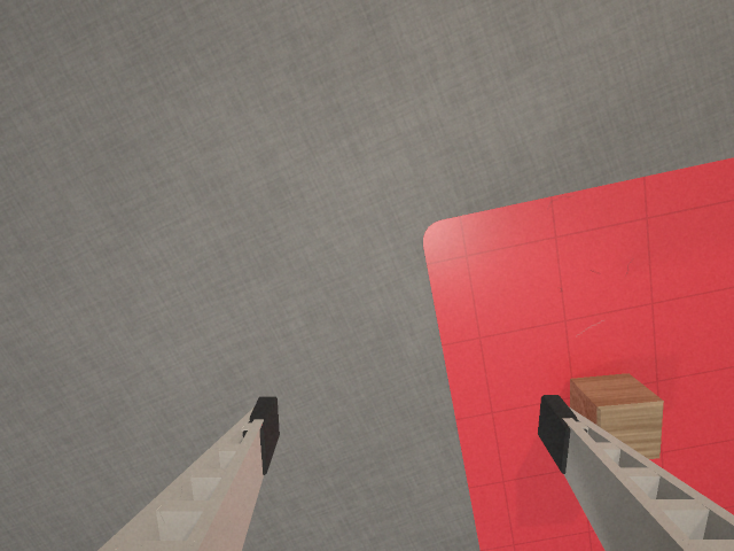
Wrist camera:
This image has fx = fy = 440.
Find the distance between the spot at [494, 223] and the camera.
Answer: 0.233 meters
I wonder if the cube at [621, 410] is further away from the camera than the spot at [20, 549]. (Y/N)
Answer: N
Tell me how far into the scene the spot at [185, 308] sits, measured from the camera.
Answer: 0.245 meters
What's the camera depth reading for the spot at [543, 185]?
Answer: 0.229 meters
How far does the spot at [596, 226] lie from the point of view of this shot?
Answer: 0.234 meters
Depth reading at the spot at [453, 23]?
Answer: 0.211 meters
How far away from the viewer does the spot at [656, 300] sit?
Answer: 0.243 meters
